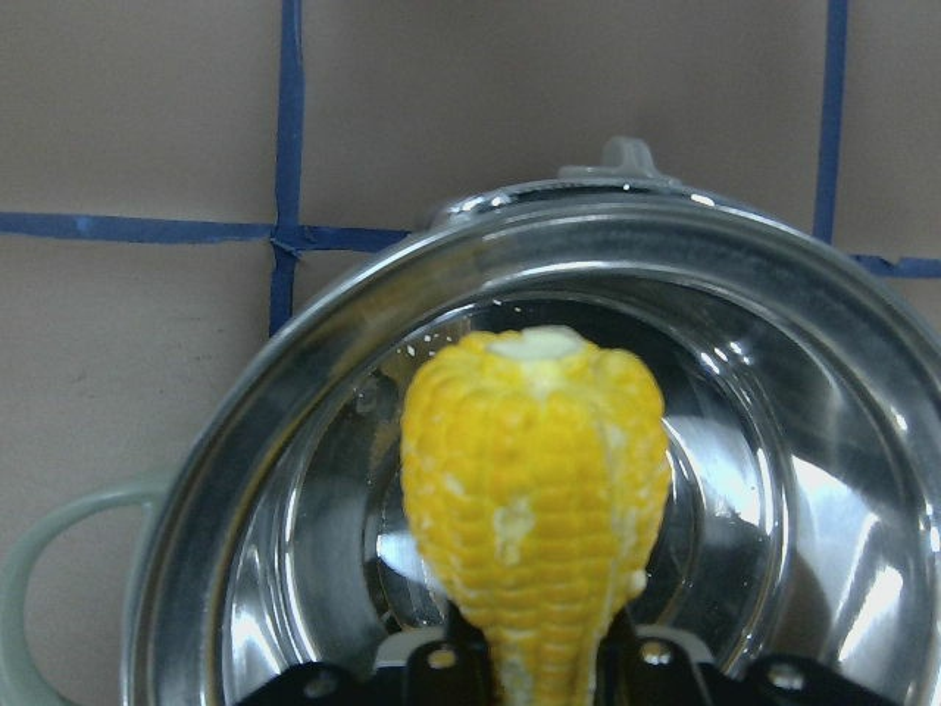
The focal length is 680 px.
- Compute the distance from the fingertips to the pot located at (762, 547). Roughly is fine. Answer in a sentence.
- The fingertips are 0.13 metres from the pot located at (762, 547).
